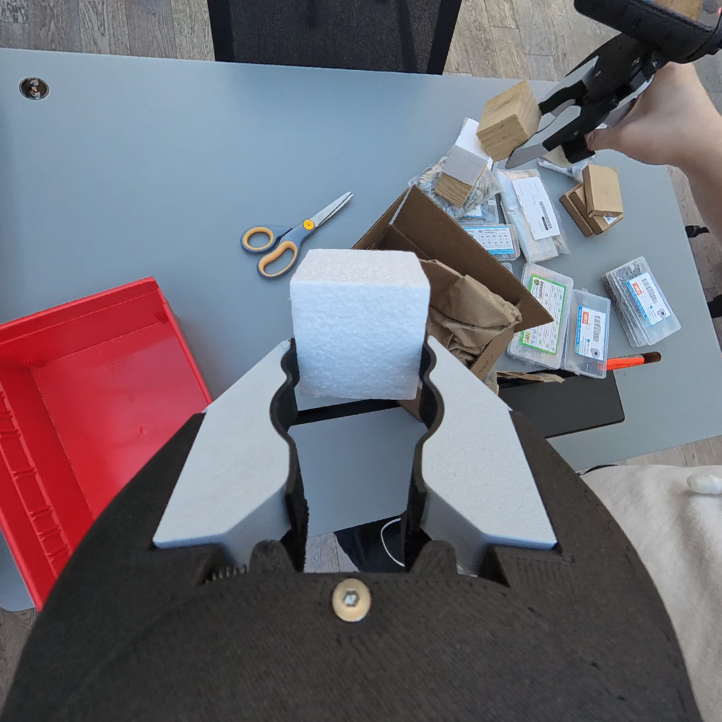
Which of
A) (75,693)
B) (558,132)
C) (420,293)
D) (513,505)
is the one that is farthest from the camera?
(558,132)

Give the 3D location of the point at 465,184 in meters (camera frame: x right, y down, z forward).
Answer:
(0.157, -0.263, 0.496)

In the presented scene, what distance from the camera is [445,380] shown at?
4.10 inches

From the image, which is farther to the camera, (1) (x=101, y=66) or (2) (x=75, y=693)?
(1) (x=101, y=66)

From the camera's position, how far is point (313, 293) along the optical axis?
116 millimetres

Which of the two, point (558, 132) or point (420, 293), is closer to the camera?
point (420, 293)

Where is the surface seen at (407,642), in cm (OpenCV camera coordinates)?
(0.7, 3.9, 4.5)

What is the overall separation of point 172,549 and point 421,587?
4.5 centimetres

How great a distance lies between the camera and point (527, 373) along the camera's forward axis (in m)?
0.574

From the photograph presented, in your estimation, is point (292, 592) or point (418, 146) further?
point (418, 146)

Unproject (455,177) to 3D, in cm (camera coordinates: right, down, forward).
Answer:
(14.1, -27.3, 49.8)

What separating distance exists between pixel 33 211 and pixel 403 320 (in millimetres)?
602

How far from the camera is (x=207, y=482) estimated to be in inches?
2.84

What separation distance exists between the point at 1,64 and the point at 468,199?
27.81 inches

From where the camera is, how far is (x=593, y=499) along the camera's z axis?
68 millimetres

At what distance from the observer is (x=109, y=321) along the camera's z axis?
410 mm

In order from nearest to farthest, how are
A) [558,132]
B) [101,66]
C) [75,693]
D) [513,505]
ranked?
[75,693] → [513,505] → [558,132] → [101,66]

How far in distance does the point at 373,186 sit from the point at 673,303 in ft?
2.074

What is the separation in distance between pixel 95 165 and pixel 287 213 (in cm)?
27.3

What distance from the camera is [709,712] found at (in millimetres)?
212

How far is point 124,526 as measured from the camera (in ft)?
0.209

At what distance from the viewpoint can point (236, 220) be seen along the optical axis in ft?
1.678

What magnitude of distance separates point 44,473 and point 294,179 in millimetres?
520
